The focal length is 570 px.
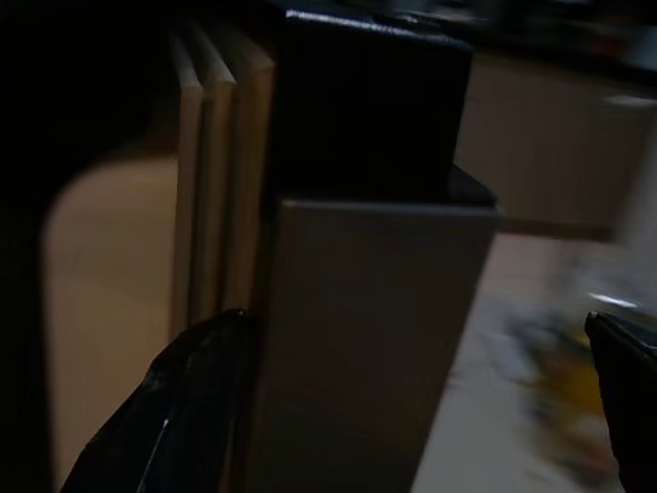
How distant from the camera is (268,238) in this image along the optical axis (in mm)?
111

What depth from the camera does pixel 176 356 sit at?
0.087 m

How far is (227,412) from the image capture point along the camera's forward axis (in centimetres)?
9.7

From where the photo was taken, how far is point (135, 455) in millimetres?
68

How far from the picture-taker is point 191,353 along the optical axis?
8.8 centimetres

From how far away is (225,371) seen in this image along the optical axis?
0.098 metres

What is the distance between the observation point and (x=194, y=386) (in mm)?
83
